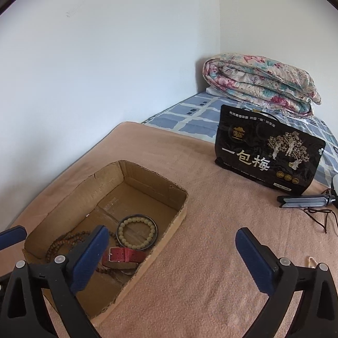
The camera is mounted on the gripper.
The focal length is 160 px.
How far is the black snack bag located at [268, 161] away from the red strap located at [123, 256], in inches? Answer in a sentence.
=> The distance of the black snack bag located at [268, 161] from the red strap located at [123, 256] is about 12.2 in.
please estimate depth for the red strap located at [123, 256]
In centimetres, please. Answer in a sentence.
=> In camera coordinates, the red strap located at [123, 256] has a depth of 16.7 cm.
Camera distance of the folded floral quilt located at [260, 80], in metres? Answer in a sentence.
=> In this image, the depth of the folded floral quilt located at [260, 80] is roughly 0.705 m.
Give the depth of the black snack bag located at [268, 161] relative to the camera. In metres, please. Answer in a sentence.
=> From the viewpoint of this photo, the black snack bag located at [268, 161] is 0.284 m away.
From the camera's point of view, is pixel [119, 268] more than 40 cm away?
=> no
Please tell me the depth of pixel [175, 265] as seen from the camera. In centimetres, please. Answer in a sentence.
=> In this image, the depth of pixel [175, 265] is roughly 20.9 cm.
